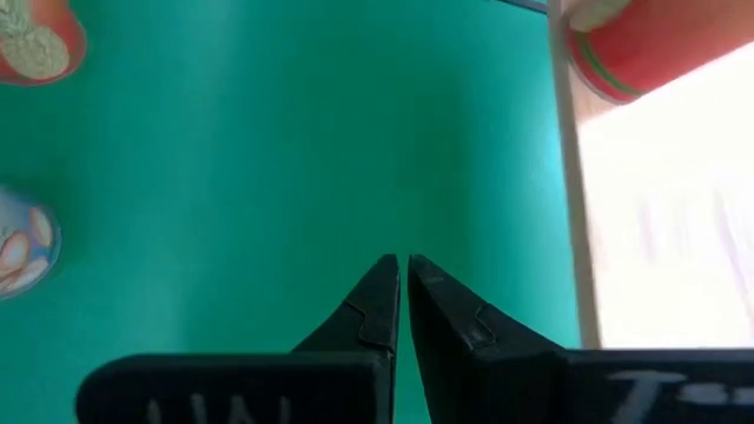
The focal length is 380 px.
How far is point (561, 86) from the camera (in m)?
0.210
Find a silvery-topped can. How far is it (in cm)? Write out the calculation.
Position in the image: (30, 230)
Endpoints: (30, 198), (30, 287)
Span in pixels = 287 - 198 = 89 px
Real span ≈ 5.0 cm
Depth = focal length × real span / span in pixels = 380 × 5.0 / 89 = 21.3 cm
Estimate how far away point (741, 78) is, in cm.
25.9
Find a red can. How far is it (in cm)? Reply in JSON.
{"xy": [640, 41], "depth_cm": 18.0}
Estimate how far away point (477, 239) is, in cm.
33.3
